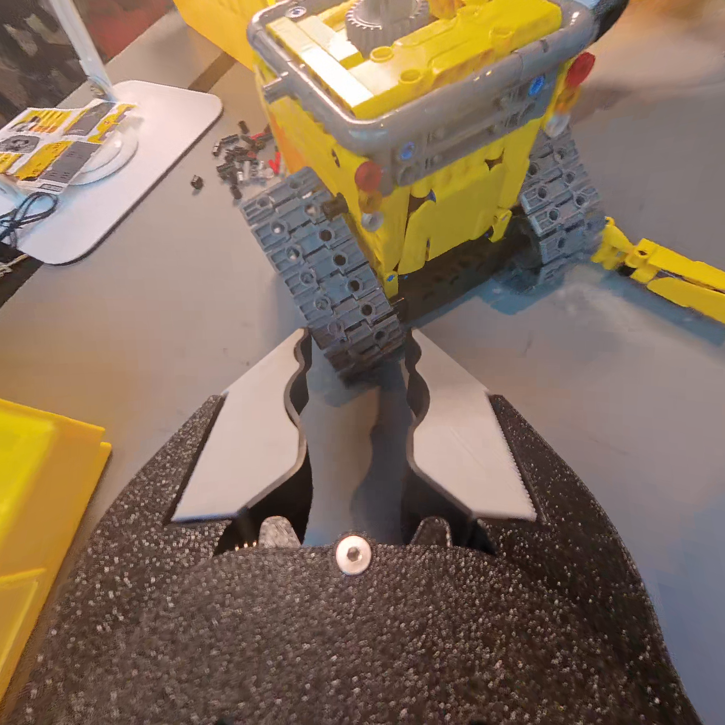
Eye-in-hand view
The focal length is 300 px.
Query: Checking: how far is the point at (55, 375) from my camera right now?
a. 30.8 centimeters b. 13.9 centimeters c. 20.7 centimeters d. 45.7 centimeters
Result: c
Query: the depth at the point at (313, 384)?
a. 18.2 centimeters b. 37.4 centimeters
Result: a
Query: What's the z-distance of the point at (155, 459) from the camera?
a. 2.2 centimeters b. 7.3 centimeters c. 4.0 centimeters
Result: b
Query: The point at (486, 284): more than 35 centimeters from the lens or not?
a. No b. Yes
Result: a
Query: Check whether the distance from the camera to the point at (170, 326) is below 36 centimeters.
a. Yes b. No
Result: a
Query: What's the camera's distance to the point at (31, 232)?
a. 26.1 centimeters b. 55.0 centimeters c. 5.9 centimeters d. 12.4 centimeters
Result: a
